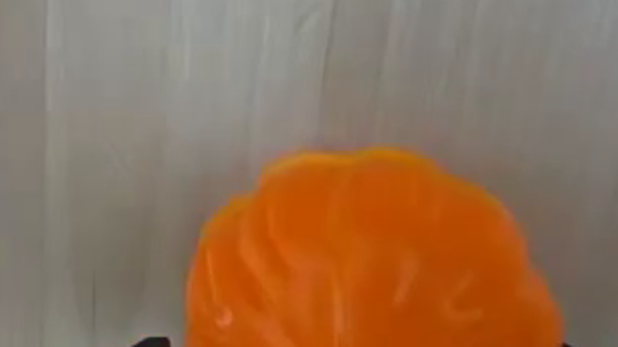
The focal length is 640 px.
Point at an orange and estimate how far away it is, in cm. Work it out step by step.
Pixel: (373, 318)
Endpoints: (187, 339), (561, 339)
Span in pixels = 561 − 187 = 374 px
Actual span ≈ 4.9 cm
Distance from the camera = focal length × actual span / span in pixels = 640 × 4.9 / 374 = 8.4 cm
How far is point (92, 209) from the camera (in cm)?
10.8
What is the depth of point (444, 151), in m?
0.096
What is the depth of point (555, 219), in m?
0.096
